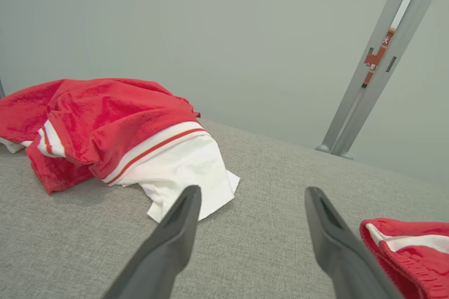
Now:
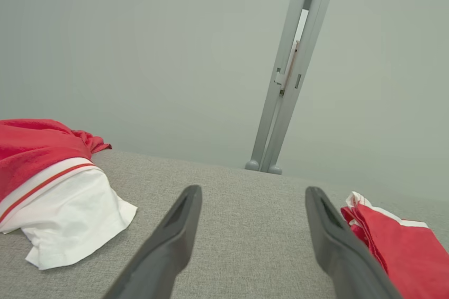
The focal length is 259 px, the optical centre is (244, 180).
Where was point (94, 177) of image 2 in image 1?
[206, 143]
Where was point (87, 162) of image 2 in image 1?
[200, 127]
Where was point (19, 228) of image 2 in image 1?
[137, 183]
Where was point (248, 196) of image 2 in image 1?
[341, 182]
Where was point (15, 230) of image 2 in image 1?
[133, 184]
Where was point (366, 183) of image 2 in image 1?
[443, 185]
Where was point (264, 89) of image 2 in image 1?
[351, 70]
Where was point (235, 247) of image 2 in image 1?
hidden
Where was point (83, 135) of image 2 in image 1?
[180, 100]
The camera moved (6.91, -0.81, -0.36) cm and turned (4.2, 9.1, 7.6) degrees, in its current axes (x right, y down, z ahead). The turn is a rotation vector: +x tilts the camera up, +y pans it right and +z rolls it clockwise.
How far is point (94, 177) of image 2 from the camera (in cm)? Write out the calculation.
Match in image 1: (206, 143)
Lens distortion: small
Without the rotation = (206, 143) rotated by (-4.2, -9.1, -7.6) degrees = (160, 169)
Parallax in x = 160 − 94 = 66 px
Pixels from centre = 160 − 244 = -84 px
Depth = (focal length × move right − pixels from centre × move ahead) / parallax = (259 × 6.91 − (-84) × (-0.36)) / 66 = (1789.69 − 30.24) / 66 = 1759.45 / 66 = 26.7 cm
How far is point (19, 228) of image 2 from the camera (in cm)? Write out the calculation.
Match in image 1: (137, 183)
Lens distortion: too large to triangulate
Depth ≈ 23.7 cm
